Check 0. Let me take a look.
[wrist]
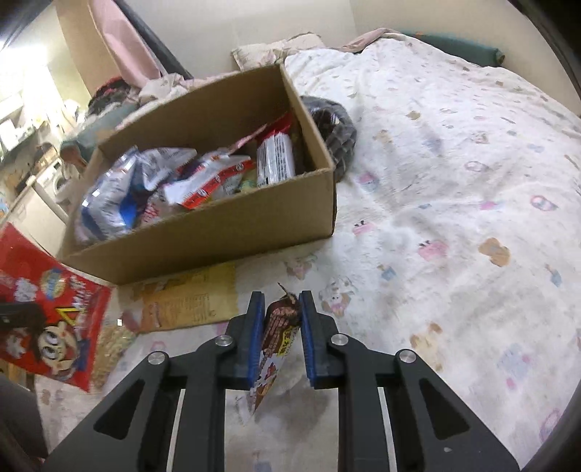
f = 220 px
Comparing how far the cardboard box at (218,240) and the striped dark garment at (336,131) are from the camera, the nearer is the cardboard box.
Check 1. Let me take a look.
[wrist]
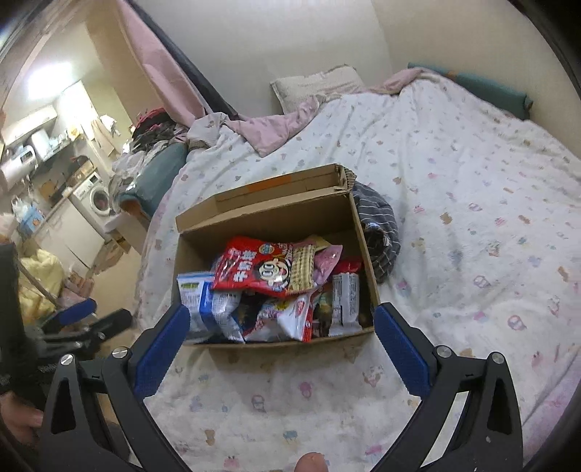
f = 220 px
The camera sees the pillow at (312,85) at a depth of 1218 millimeters.
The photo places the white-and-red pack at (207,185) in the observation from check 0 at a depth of 157 millimeters.
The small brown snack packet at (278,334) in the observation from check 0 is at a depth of 98 millimeters.
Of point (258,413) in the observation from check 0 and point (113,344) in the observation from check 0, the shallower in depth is point (258,413) in the observation from check 0.
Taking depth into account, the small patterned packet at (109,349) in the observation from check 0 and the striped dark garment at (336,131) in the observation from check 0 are 341 millimeters apart.
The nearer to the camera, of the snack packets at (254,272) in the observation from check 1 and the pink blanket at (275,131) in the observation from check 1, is the snack packets.
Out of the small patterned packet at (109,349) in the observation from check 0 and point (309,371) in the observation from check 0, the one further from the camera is the small patterned packet at (109,349) in the observation from check 0.
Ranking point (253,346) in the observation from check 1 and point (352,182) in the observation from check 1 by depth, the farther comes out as point (352,182) in the observation from check 1.
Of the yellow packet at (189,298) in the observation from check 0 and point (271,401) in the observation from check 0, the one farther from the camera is the yellow packet at (189,298) in the observation from check 0.
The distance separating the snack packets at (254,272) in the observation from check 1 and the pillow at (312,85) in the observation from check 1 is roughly 1447 millimeters.
